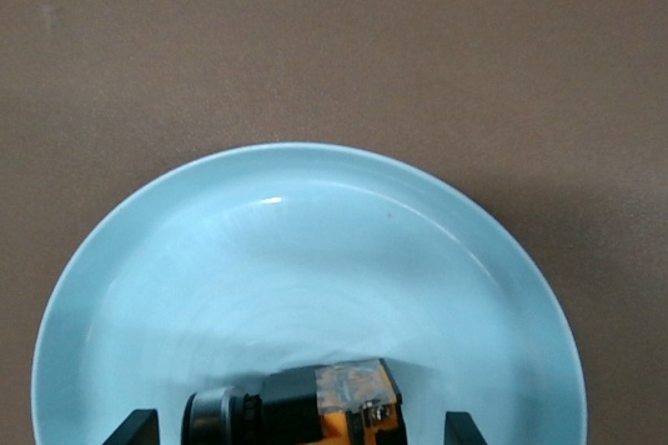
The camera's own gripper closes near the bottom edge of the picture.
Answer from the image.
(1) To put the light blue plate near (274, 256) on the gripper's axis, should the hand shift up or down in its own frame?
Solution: up
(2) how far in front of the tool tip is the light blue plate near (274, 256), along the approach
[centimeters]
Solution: 0.6 cm
